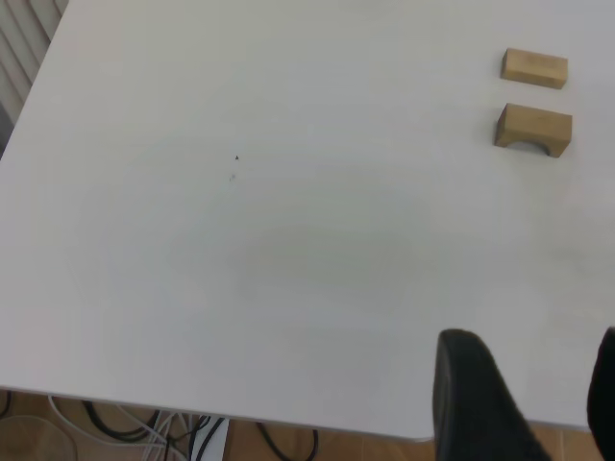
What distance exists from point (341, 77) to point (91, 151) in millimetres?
259

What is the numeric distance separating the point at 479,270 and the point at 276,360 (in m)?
0.194

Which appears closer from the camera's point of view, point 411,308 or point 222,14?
point 411,308

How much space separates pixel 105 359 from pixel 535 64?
49.9cm

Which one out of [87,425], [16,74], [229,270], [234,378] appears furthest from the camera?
[87,425]

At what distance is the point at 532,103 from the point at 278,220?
0.947ft

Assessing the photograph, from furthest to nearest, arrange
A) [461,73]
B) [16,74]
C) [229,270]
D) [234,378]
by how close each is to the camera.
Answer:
1. [16,74]
2. [461,73]
3. [229,270]
4. [234,378]

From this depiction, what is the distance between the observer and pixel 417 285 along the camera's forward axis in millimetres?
511

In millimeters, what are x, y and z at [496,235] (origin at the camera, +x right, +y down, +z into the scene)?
(165, -2, 534)

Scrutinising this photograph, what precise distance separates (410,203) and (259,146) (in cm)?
15.5

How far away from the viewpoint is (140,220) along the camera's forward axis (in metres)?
0.534

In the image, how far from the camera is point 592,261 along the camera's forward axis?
52.4 cm

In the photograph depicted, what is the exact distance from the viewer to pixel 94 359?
47.7 centimetres

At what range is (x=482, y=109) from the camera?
597 mm

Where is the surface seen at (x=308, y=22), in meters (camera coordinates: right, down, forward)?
(-0.005, -0.235, 0.644)

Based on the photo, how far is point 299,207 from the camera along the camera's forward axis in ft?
1.782

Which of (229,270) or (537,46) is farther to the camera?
(537,46)

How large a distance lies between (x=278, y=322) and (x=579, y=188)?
1.016 feet

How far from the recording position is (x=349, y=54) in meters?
0.626

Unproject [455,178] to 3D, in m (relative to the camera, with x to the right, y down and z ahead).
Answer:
(0.134, -0.057, 0.560)

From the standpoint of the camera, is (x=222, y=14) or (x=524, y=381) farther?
(x=222, y=14)

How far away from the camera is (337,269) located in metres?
0.516

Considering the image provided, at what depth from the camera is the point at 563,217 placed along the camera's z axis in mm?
544
